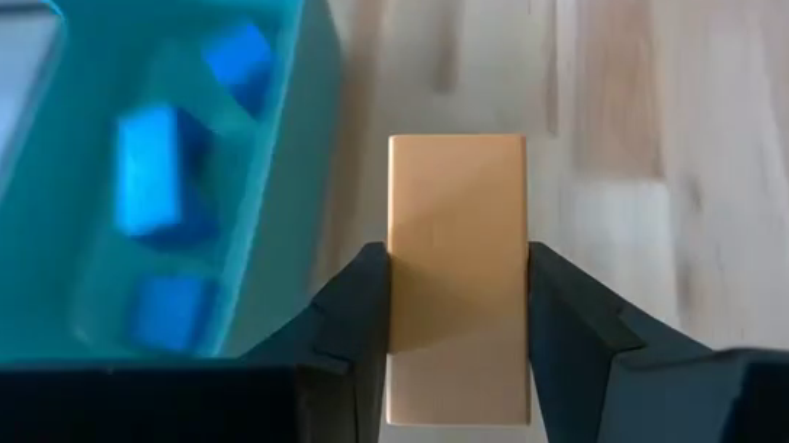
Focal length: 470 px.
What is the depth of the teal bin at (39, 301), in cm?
20.9
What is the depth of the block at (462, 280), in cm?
9.2
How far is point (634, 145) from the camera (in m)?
0.201
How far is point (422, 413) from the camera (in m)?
0.090
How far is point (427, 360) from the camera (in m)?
0.091
